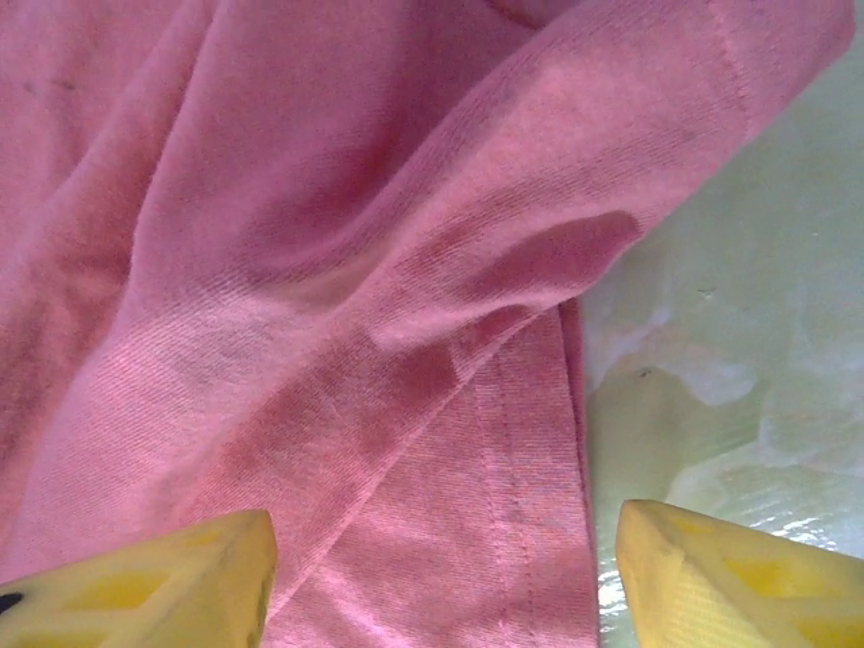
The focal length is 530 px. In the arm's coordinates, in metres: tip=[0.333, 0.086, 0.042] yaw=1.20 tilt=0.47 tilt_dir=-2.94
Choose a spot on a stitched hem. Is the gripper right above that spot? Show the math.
Stitched hem: pixel (527, 513)
Spot straight below the gripper: (478, 477)
Error right in the image ~ 0.011 m
Error up in the image ~ -0.009 m
Image right, in the arm's axes = (cos(yaw), sin(yaw)) = (cos(1.20), sin(1.20)) = (0.362, 0.932)
Image up, in the arm's axes = (-sin(yaw), cos(yaw)) = (-0.932, 0.362)
Move = error right * image right + error up * image up = 0.011 * (0.362, 0.932) + (-0.009) * (-0.932, 0.362) = (0.012, 0.007) m
Goal = tip + move = (0.333, 0.086) + (0.012, 0.007) = (0.345, 0.093) m
Length of the move = sqrt(0.012**2 + 0.007**2) = 0.014 m
Lined up (within 0.02 m)? 0.014 < 0.02, so yes
